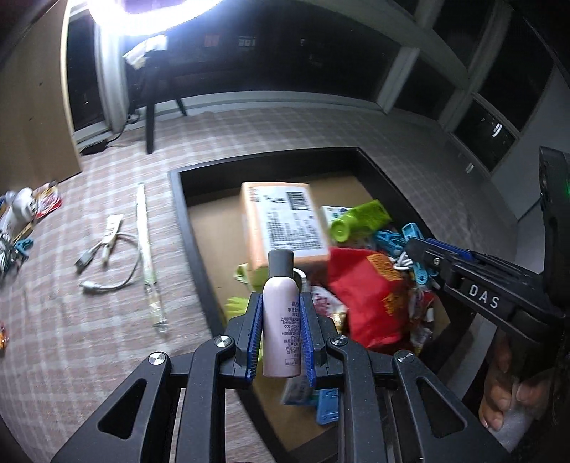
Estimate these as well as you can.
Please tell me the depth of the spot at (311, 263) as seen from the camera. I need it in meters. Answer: 0.203 m
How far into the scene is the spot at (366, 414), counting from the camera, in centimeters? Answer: 4.2 cm
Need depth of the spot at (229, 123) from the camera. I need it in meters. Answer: 0.401 m
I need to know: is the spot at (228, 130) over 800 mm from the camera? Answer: no
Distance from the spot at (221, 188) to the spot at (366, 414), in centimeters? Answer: 29.5 cm
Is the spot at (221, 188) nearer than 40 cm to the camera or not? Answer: yes
